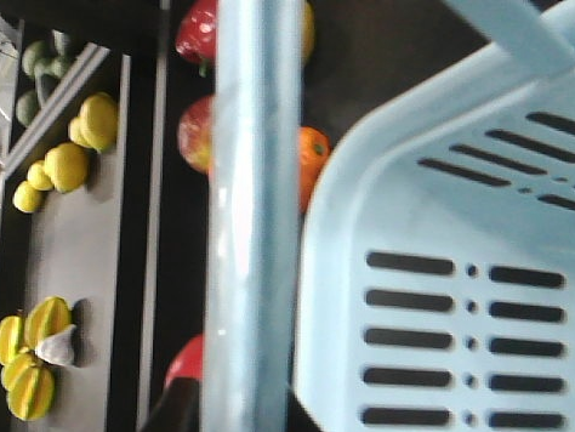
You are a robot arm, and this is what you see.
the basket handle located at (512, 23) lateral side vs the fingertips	right
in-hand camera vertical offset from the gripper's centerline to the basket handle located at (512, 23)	up 7.3 centimeters
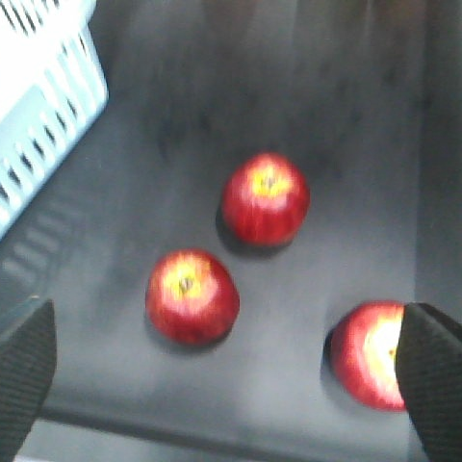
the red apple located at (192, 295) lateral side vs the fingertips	left
